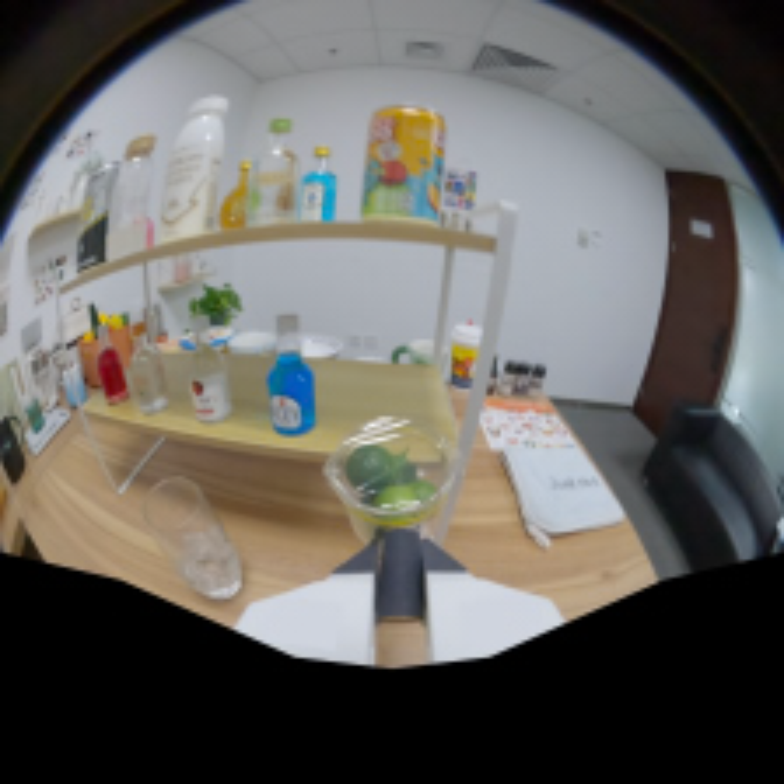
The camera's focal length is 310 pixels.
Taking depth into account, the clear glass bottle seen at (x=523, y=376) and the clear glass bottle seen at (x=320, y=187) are 23.5 inches apart.
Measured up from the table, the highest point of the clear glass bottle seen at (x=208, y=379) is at 9.5 inches.
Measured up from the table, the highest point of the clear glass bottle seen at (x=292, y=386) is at 9.9 inches.
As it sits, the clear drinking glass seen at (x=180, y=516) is 5.3 inches tall.
